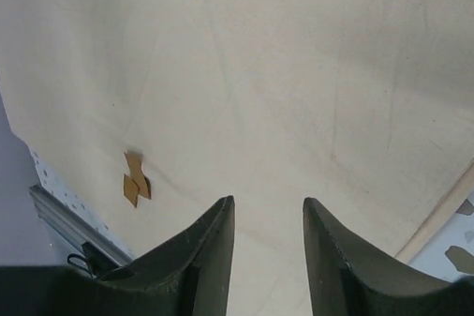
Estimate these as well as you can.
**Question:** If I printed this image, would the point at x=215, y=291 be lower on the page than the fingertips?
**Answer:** yes

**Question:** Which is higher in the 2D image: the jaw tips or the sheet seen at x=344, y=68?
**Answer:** the sheet seen at x=344, y=68

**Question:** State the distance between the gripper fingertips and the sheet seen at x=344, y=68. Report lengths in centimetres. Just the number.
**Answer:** 10.2

